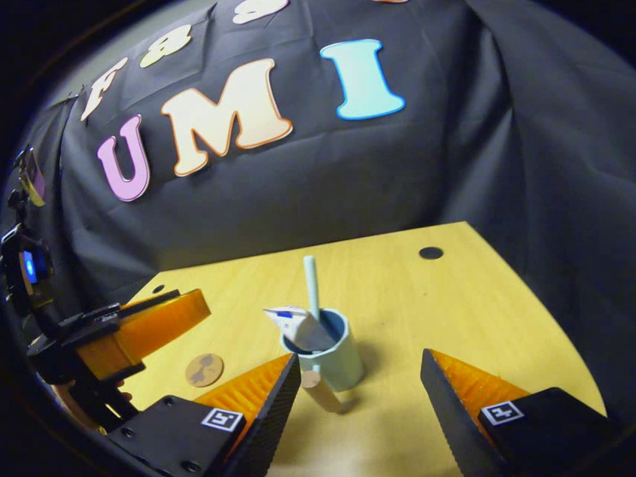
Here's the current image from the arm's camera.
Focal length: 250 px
**Question:** Tell me the distance from the camera to the small round coaster at pixel <204, 369>.
**Answer:** 325mm

**Question:** Pick the farther one: the yellow wooden desktop at pixel <403, 293> or point <344, 186>.
**Answer:** point <344, 186>

**Question:** the pale cup at pixel <336, 357> vs point <384, 253>, which is further away
**Answer:** point <384, 253>

**Question:** Is the distance from the camera to point <230, 226> smaller than the distance from the camera to point <275, 148>? (Y/N)
**Answer:** N

**Question:** Can you tell how far point <415, 324> is from the camera?
**Answer:** 313mm

